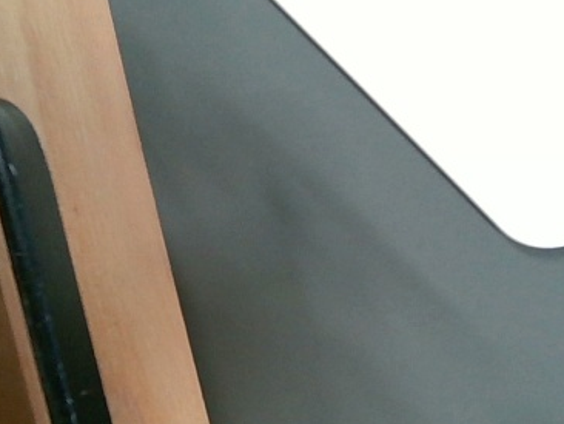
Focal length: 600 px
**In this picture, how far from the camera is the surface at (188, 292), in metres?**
The picture puts the surface at (188, 292) at a depth of 0.437m.

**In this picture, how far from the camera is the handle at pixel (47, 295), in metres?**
The picture puts the handle at pixel (47, 295) at a depth of 0.127m.

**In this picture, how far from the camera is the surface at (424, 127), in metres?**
The picture puts the surface at (424, 127) at a depth of 0.367m.

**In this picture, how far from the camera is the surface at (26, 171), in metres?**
The picture puts the surface at (26, 171) at a depth of 0.134m.

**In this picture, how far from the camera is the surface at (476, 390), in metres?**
The picture puts the surface at (476, 390) at a depth of 0.370m.

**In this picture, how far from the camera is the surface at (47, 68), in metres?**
The picture puts the surface at (47, 68) at a depth of 0.223m.

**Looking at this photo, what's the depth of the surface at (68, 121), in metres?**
In camera coordinates, the surface at (68, 121) has a depth of 0.226m.

